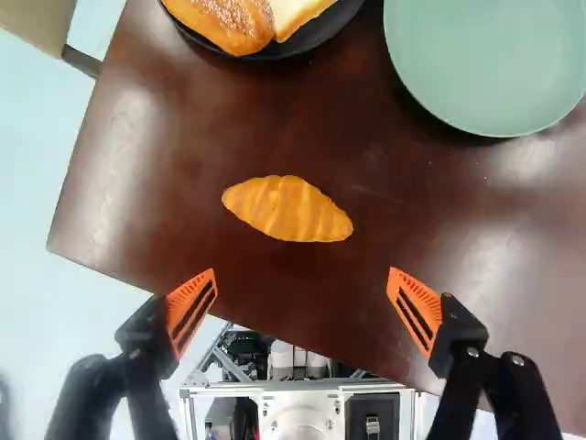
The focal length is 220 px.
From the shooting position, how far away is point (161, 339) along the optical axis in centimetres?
11.3

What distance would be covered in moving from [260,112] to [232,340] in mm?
695

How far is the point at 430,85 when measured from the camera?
247 mm

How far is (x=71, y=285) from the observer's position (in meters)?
0.957

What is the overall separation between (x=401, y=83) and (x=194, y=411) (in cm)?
74.4

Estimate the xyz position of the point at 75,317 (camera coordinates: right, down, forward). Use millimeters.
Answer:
(-1020, 406, 963)

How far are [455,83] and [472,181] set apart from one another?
115 millimetres

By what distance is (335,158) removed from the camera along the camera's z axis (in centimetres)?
26.0

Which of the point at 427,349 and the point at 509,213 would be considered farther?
the point at 509,213

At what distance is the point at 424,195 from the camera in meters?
0.260

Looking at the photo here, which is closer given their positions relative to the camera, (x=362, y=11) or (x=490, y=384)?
(x=490, y=384)

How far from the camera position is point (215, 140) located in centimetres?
26.0

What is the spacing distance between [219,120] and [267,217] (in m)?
0.138

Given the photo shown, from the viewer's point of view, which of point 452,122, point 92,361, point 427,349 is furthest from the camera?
point 452,122

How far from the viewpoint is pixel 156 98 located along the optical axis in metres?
0.259

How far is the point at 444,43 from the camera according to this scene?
0.813 feet

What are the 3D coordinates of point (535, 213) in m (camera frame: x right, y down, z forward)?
(0.283, -0.018, 0.259)

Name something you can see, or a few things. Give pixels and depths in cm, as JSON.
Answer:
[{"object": "bread slice", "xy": [298, 14], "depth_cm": 23.2}, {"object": "sesame bun", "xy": [215, 23], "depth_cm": 20.0}, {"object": "bare tabletop", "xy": [394, 215], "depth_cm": 26.1}, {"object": "croissant", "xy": [287, 210], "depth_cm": 21.6}, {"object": "empty green plate", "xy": [490, 63], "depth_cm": 24.8}, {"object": "dark plate", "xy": [321, 36], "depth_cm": 24.4}]
